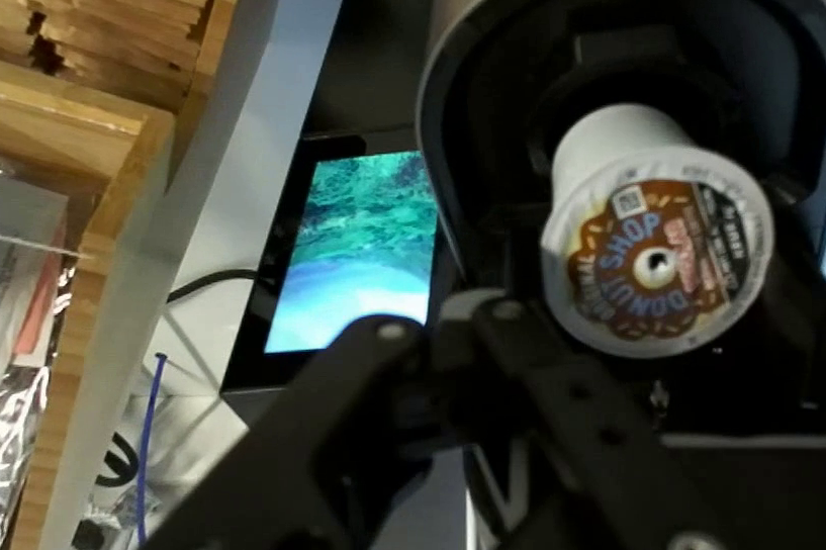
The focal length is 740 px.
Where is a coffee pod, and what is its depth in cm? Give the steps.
Position in the image: (659, 225)
Endpoints: (548, 218), (771, 252)
Span in the image = sqrt((771 - 548)**2 + (252 - 218)**2) = 226 px
Physical span ~ 4.8 cm
Distance = focal length * physical span / span in the image = 740 * 4.8 / 226 = 15.7 cm
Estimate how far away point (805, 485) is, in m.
0.089
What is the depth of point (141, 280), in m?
0.270
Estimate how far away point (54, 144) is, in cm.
23.0
